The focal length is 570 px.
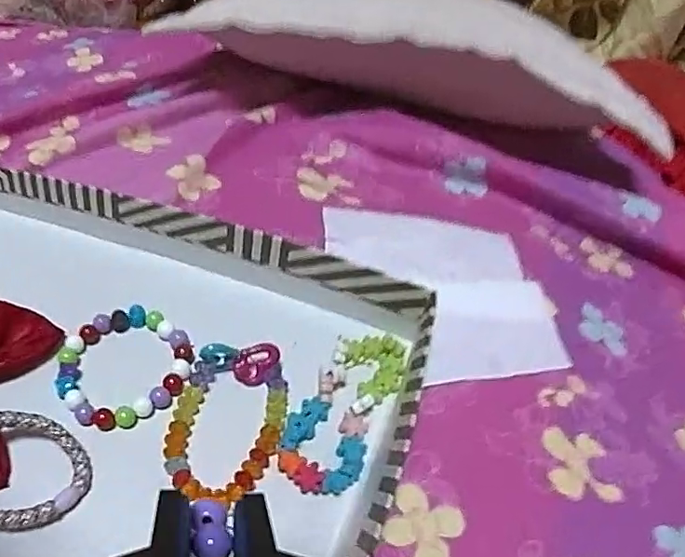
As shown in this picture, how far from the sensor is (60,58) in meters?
0.534

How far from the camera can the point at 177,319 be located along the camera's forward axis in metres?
0.284

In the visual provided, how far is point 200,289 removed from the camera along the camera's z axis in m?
0.302

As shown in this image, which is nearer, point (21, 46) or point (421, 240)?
point (421, 240)

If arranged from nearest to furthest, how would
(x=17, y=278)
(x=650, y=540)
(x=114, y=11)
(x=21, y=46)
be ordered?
(x=650, y=540) < (x=17, y=278) < (x=21, y=46) < (x=114, y=11)

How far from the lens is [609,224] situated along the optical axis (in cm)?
41.3

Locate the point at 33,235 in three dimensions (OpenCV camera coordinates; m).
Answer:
(-0.190, -0.032, 0.317)

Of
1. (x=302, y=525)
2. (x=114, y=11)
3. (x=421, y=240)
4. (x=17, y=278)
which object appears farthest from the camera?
(x=114, y=11)

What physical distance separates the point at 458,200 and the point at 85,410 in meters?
0.303

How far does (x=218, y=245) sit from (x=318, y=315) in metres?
0.065

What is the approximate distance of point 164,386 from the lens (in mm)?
246

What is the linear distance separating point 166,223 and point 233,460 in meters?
0.139

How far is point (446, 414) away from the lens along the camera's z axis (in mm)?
273

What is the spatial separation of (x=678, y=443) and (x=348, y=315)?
21.4cm

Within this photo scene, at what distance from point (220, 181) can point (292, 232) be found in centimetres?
7.4

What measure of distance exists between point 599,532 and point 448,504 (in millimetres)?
83

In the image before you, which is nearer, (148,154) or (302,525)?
(302,525)

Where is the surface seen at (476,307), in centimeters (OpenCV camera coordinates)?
(7.9, 1.5, 32.5)

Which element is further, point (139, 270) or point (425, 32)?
point (425, 32)

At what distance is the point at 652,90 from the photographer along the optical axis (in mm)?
593

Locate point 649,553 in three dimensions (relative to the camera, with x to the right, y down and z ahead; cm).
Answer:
(16.2, 12.4, 23.2)

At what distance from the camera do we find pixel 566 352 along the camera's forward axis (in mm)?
322

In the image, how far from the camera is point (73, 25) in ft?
2.298
